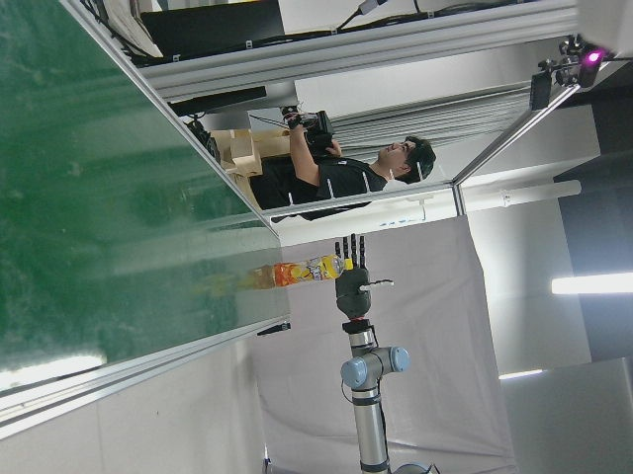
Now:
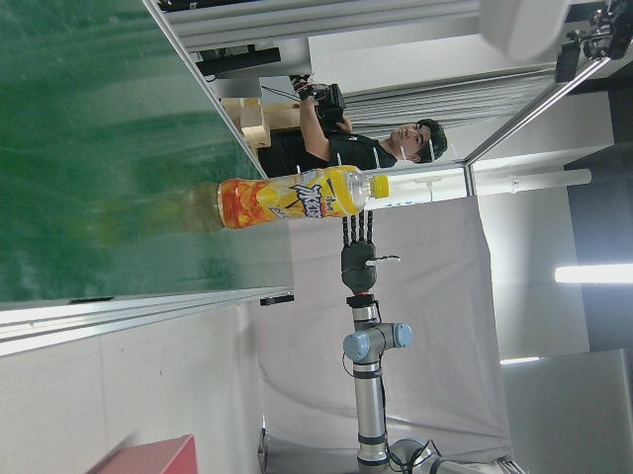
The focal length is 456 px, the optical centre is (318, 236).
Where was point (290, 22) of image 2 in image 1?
[270, 69]
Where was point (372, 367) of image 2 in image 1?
[370, 394]
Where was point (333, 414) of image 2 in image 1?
[336, 441]
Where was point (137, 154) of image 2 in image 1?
[123, 220]
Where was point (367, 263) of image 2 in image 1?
[361, 288]
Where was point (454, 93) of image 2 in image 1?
[441, 113]
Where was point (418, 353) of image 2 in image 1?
[418, 374]
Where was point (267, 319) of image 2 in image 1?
[265, 347]
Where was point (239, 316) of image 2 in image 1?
[237, 347]
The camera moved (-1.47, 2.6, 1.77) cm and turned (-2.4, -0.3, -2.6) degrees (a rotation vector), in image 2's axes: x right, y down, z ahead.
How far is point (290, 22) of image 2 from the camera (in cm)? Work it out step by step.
In image 1: (270, 69)
Lens distortion: small
Corrected for the turn = (270, 69) rotated by (2.4, 0.3, 2.6) degrees = (280, 45)
Shift in y = 45 - 22 = 23 px
Pixels from centre = 45 - 236 = -191 px
Depth = (focal length * move down - pixels from centre * move ahead) / shift = (456 * 2.6 - (-191) * 1.77) / 23 = (1185.6 - (-338.07)) / 23 = 1523.67 / 23 = 66.2 cm
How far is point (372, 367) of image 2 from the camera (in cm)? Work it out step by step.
In image 1: (370, 394)
Lens distortion: small
Corrected for the turn = (370, 394) rotated by (2.4, 0.3, 2.6) degrees = (365, 375)
Shift in y = 375 - 367 = 8 px, too small to triangulate
Depth by eye ≈ 128.2 cm
